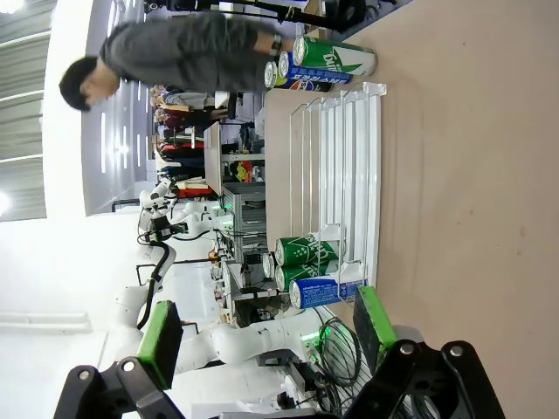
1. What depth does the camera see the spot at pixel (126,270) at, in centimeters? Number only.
370.6
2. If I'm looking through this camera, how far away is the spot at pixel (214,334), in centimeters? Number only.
101.2
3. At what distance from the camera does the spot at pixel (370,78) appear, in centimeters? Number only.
50.1
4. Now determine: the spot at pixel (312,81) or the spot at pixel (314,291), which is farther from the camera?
spot at pixel (312,81)
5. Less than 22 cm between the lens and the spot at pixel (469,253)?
no
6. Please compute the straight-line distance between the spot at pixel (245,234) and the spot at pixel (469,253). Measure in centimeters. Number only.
253.4
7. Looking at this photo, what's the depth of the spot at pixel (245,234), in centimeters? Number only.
281.4
